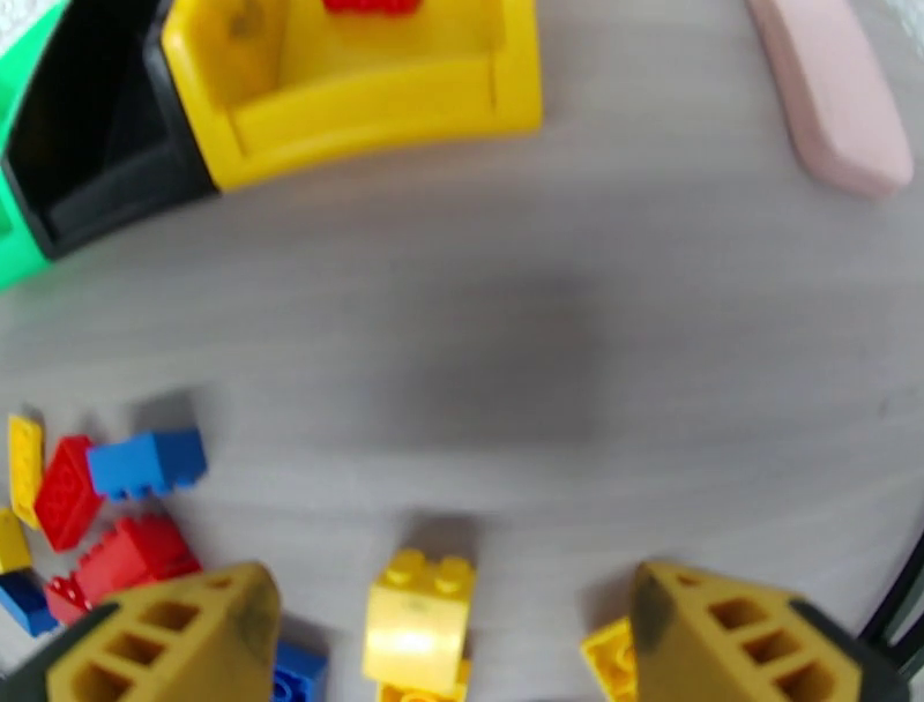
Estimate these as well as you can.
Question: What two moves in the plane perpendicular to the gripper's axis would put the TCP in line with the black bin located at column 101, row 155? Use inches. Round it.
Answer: 8 in left, 4 in up

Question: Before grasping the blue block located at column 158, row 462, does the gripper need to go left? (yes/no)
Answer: yes

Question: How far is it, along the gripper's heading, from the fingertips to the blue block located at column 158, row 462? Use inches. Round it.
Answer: ~2 in

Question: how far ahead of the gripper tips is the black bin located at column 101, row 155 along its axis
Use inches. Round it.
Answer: ~7 in

